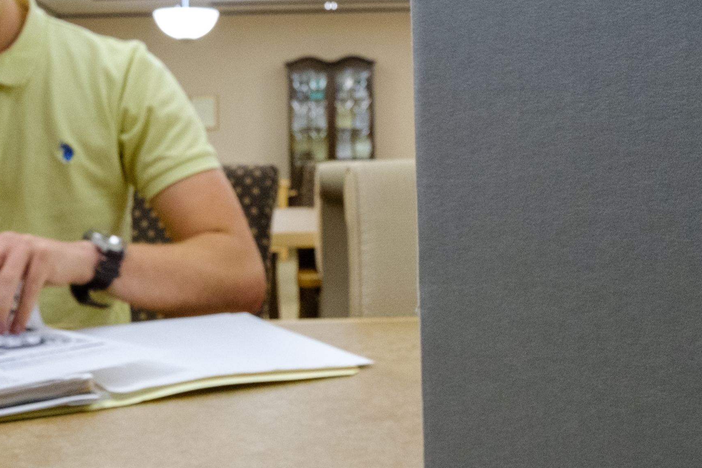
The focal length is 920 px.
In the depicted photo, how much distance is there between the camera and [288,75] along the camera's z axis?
8.14 meters

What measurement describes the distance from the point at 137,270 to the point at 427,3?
90 centimetres

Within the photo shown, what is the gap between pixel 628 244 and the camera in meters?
0.27

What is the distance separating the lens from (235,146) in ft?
26.9

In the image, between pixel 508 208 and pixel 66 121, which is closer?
pixel 508 208

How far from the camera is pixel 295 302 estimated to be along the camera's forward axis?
535 cm

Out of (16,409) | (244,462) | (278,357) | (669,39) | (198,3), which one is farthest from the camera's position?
(198,3)

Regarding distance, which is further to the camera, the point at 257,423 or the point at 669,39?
the point at 257,423

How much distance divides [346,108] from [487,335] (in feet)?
25.8

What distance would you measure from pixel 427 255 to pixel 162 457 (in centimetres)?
27

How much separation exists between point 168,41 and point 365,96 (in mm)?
1736

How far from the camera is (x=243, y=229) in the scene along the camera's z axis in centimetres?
138

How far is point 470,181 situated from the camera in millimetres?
300

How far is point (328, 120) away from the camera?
26.4 feet

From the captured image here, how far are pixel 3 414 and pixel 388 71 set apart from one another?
7.70 meters

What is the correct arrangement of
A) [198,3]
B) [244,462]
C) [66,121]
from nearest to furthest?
[244,462] < [66,121] < [198,3]

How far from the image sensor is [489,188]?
0.97ft

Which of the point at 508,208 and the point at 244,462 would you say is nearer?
the point at 508,208

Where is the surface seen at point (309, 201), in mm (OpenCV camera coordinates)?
(-271, -210, 6317)

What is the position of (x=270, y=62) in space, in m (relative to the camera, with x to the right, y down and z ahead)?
(-0.67, -1.46, 8.17)

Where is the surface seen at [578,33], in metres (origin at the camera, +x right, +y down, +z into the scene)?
(0.07, -0.06, 0.28)

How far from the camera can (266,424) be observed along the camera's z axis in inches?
22.9

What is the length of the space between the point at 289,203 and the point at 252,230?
505 centimetres
